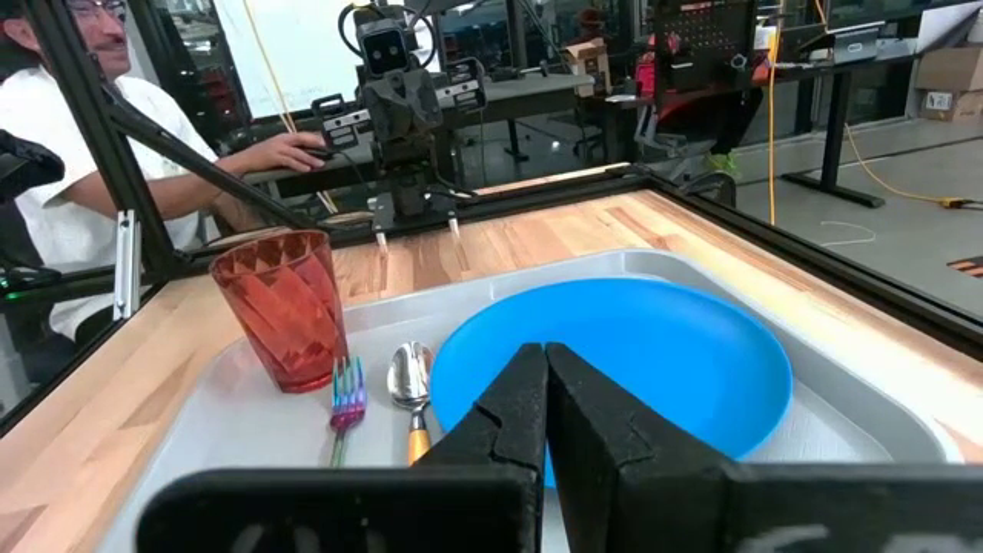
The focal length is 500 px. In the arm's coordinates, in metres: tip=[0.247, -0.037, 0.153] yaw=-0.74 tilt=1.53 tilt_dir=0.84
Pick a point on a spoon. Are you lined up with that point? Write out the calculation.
Spoon: at (407, 381)
Going straight down, the gripper lands: below the picture
Gap right in the picture: about -0.101 m
Gap up in the picture: about 0.217 m
Picture right, in the arm's axes = (cos(yaw), sin(yaw)) = (cos(-0.74), sin(-0.74)) = (0.738, -0.674)
Picture up, in the arm's axes = (-sin(yaw), cos(yaw)) = (0.674, 0.738)
Move = gap right * picture right + gap up * picture up = -0.101 * (0.738, -0.674) + 0.217 * (0.674, 0.738) = (0.072, 0.228) m
New position = tip + move = (0.247, -0.037) + (0.072, 0.228) = (0.319, 0.191) m
Distance to move = sqrt(0.072^2 + 0.228^2) = 0.239 m
Lined up (within 0.02 m)? 0.239 >= 0.02, so no
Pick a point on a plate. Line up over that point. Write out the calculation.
Plate: at (687, 352)
Going straight down, the gripper lands: below the picture
Gap right in the picture: about 0.108 m
Gap up in the picture: about 0.229 m
Picture right, in the arm's axes = (cos(yaw), sin(yaw)) = (cos(-0.74), sin(-0.74)) = (0.738, -0.674)
Picture up, in the arm's axes = (-sin(yaw), cos(yaw)) = (0.674, 0.738)
Move = gap right * picture right + gap up * picture up = 0.108 * (0.738, -0.674) + 0.229 * (0.674, 0.738) = (0.234, 0.096) m
New position = tip + move = (0.247, -0.037) + (0.234, 0.096) = (0.481, 0.059) m
Distance to move = sqrt(0.234^2 + 0.096^2) = 0.253 m
Lined up to begin with (within 0.02 m)? 0.253 >= 0.02, so no
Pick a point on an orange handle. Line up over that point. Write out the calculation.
Orange handle: at (418, 435)
Going straight down, the gripper lands: below the picture
Gap right in the picture: about -0.087 m
Gap up in the picture: about 0.168 m
Picture right, in the arm's axes = (cos(yaw), sin(yaw)) = (cos(-0.74), sin(-0.74)) = (0.738, -0.674)
Picture up, in the arm's axes = (-sin(yaw), cos(yaw)) = (0.674, 0.738)
Move = gap right * picture right + gap up * picture up = -0.087 * (0.738, -0.674) + 0.168 * (0.674, 0.738) = (0.049, 0.183) m
New position = tip + move = (0.247, -0.037) + (0.049, 0.183) = (0.296, 0.146) m
Distance to move = sqrt(0.049^2 + 0.183^2) = 0.189 m
Lined up to begin with (within 0.02 m)? 0.189 >= 0.02, so no
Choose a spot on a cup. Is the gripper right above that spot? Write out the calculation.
Cup: at (271, 274)
Going straight down, the gripper lands: below the picture
Gap right in the picture: about -0.180 m
Gap up in the picture: about 0.224 m
Picture right, in the arm's axes = (cos(yaw), sin(yaw)) = (cos(-0.74), sin(-0.74)) = (0.738, -0.674)
Picture up, in the arm's axes = (-sin(yaw), cos(yaw)) = (0.674, 0.738)
Move = gap right * picture right + gap up * picture up = -0.180 * (0.738, -0.674) + 0.224 * (0.674, 0.738) = (0.018, 0.287) m
New position = tip + move = (0.247, -0.037) + (0.018, 0.287) = (0.265, 0.250) m
Distance to move = sqrt(0.018^2 + 0.287^2) = 0.288 m
Lined up (within 0.02 m)? 0.288 >= 0.02, so no
